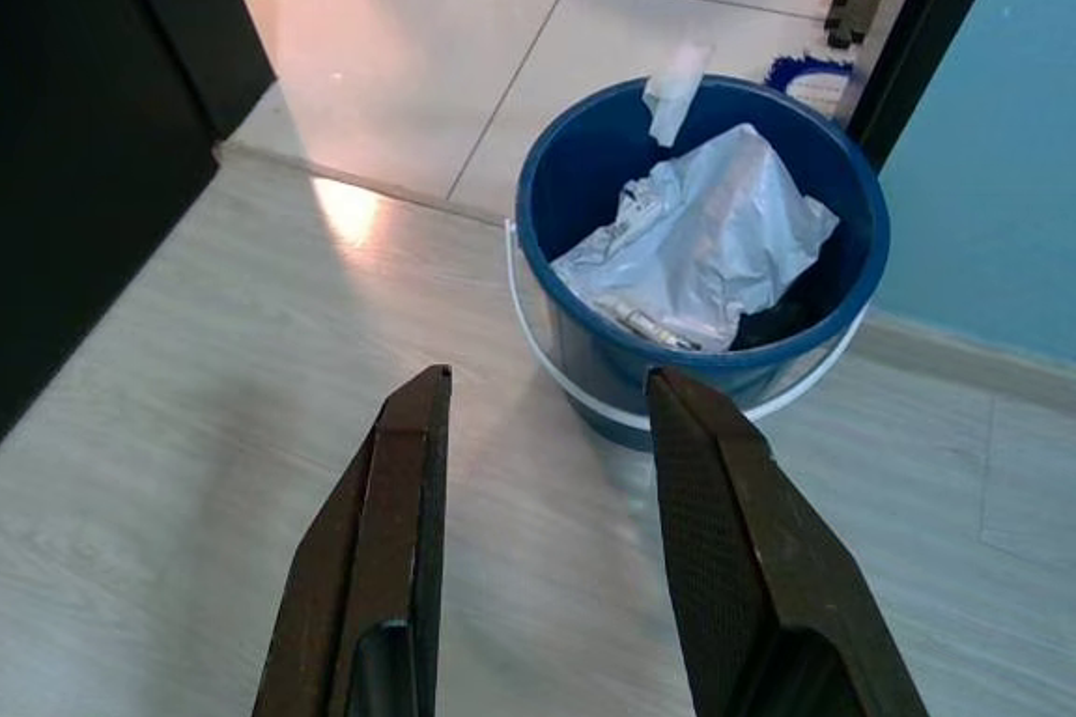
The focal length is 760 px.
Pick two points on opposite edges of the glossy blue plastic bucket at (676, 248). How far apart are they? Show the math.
Physical size ~ 27.9 cm
Opposite edges: (548, 298), (872, 174)
Size in the image = sqrt((872 - 548)**2 + (298 - 174)**2) = 347 px
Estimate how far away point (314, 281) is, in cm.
94.2
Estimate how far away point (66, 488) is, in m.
0.841
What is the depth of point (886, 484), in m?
0.746
